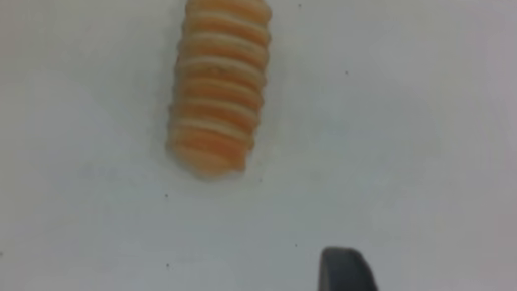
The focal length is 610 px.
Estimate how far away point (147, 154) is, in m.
0.42
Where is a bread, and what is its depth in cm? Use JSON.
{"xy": [219, 74], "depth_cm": 40.3}
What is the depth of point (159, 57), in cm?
44.9
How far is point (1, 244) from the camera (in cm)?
39.4
